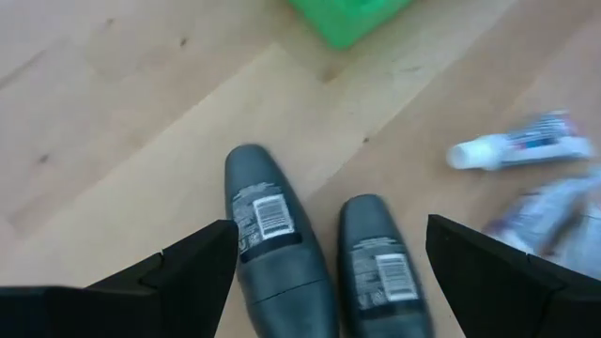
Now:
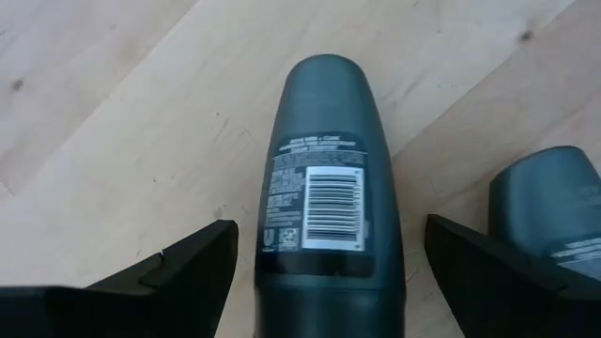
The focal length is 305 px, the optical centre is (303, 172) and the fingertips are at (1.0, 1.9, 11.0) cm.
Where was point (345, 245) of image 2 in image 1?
[284, 231]
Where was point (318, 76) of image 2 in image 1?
[244, 155]
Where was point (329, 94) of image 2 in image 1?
[252, 163]
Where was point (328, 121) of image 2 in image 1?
[256, 177]
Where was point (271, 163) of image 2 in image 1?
[231, 207]
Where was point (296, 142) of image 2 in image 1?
[243, 191]
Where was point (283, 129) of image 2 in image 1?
[232, 186]
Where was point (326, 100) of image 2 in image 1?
[252, 166]
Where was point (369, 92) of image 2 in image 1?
[273, 161]
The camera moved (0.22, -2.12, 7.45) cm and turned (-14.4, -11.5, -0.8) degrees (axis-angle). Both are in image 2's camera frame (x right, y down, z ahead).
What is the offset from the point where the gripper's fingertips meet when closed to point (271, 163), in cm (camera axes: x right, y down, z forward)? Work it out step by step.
Same point in image 1: (231, 207)
Lens distortion: small
Corrected for the turn = (231, 207) rotated by (14.4, 11.5, 0.8) degrees = (294, 129)
Disparity in y = 129 − 163 = -34 px
Pixels from centre = 129 − 172 = -43 px
Depth = (focal length × move down − pixels from centre × move ahead) / disparity = (305 × (-2.12) − (-43) × 7.45) / (-34) = (-646.6 − (-320.35)) / (-34) = -326.25 / (-34) = 9.6 cm
Right of the camera = (x − centre x) × depth / focal length = (271 − 303) × 9.6 / 305 = -1.0 cm
Down from the camera = (y − centre y) × depth / focal length = (163 − 172) × 9.6 / 305 = -0.3 cm
From the fingertips = (right, down, depth) − fingertips = (-1.0, -0.3, 9.6) − (1.0, 1.9, 11.0) = (-2.0, -2.2, -1.4) cm
Would closing now pinch that exact spot? no
